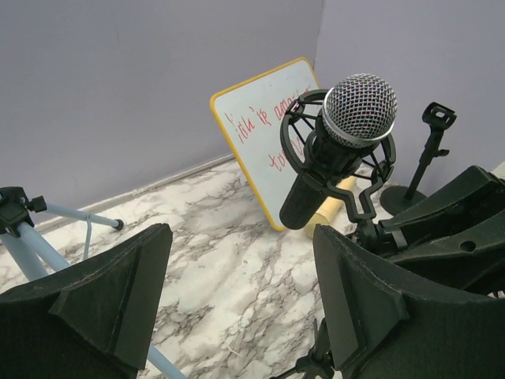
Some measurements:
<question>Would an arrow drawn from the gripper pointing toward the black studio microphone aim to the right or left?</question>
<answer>right</answer>
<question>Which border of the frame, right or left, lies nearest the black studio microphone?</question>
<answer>right</answer>
